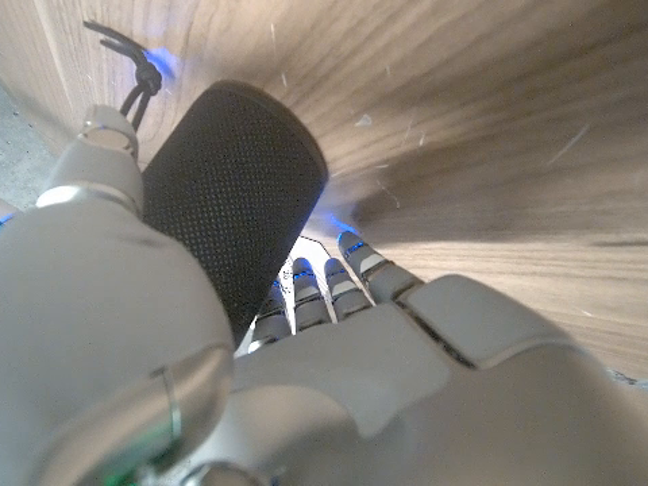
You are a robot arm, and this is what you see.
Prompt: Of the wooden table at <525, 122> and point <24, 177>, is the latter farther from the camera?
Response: yes

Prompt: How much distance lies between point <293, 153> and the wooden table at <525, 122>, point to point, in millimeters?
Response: 84 mm

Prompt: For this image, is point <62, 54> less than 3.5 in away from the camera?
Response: no

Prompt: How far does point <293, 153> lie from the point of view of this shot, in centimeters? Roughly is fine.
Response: 14 cm

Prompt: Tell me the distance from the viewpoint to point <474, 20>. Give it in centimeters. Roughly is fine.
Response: 8 cm

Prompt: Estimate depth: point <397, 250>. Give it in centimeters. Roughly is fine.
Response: 20 cm

